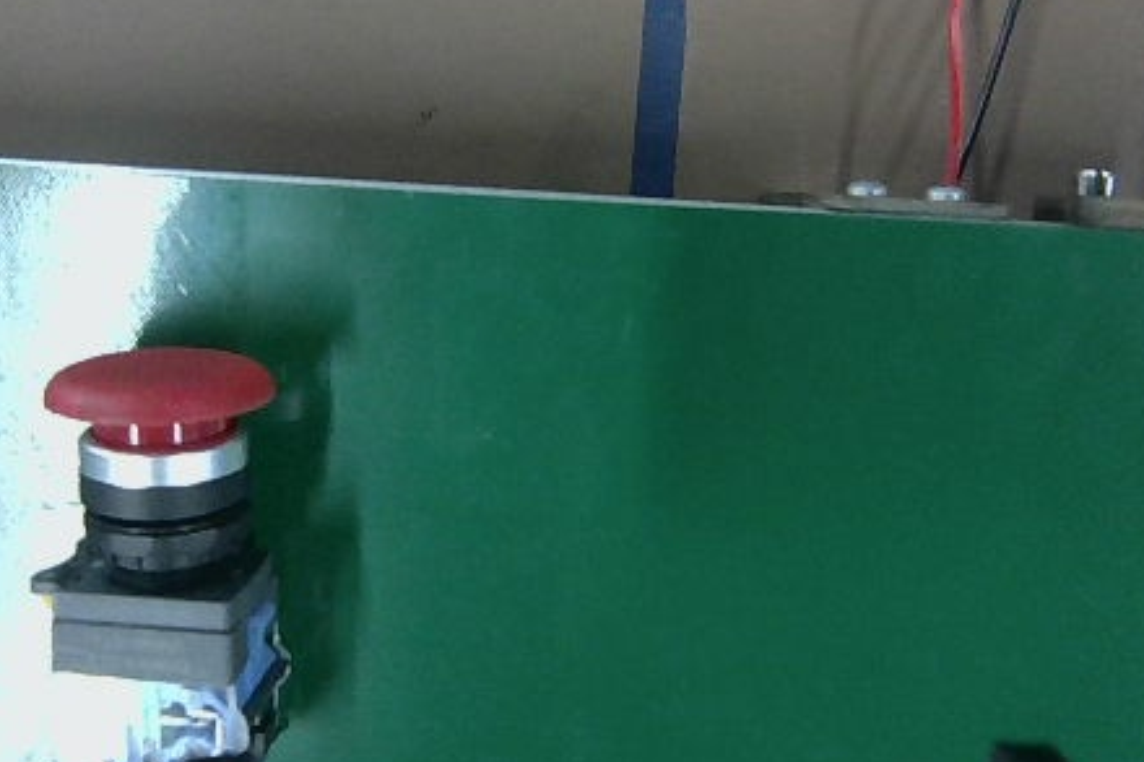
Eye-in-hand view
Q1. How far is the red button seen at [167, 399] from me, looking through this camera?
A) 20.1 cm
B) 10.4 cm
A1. A) 20.1 cm

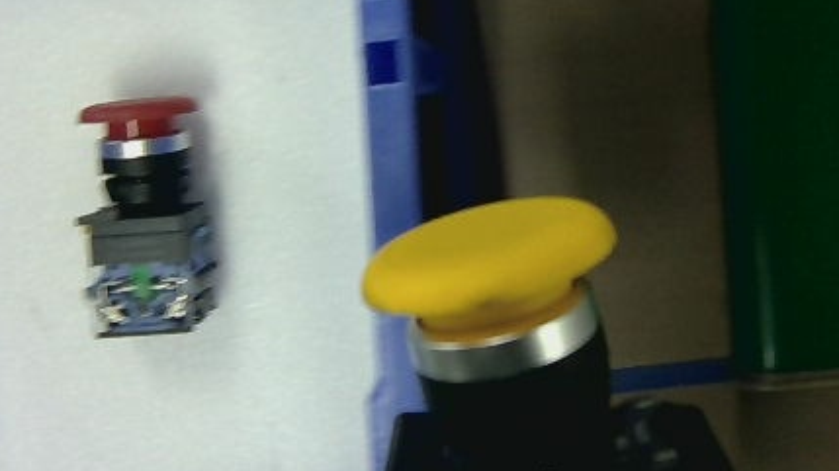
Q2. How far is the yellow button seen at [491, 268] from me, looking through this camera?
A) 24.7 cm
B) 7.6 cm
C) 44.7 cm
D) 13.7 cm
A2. D) 13.7 cm

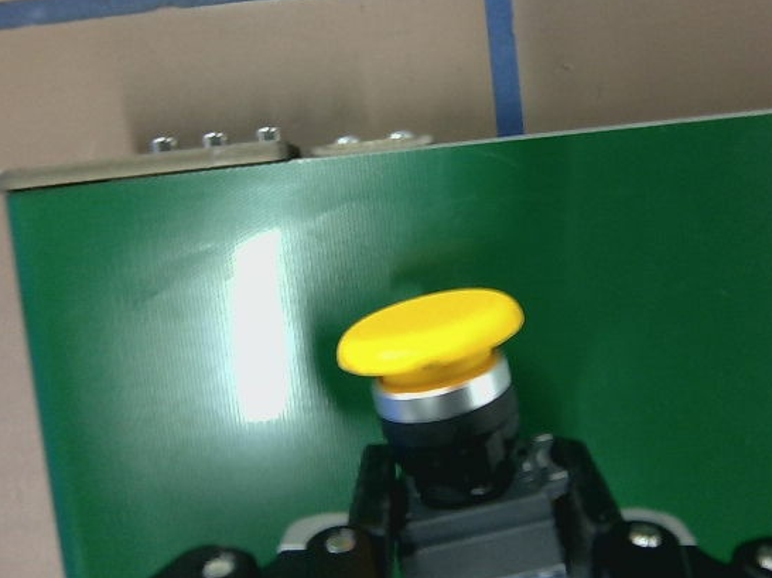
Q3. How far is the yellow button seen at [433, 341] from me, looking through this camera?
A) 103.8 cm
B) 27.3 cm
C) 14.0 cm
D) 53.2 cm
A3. C) 14.0 cm

